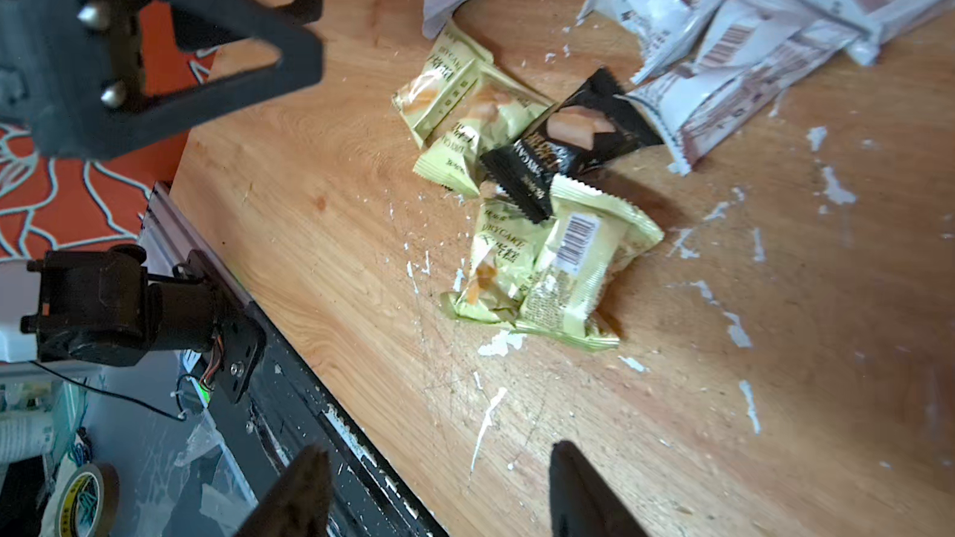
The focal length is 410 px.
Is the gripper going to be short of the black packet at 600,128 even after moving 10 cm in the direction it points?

Yep

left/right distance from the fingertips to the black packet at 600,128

Right 8.1 cm

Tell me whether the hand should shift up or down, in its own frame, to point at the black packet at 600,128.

Up

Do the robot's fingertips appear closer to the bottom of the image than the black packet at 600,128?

Yep

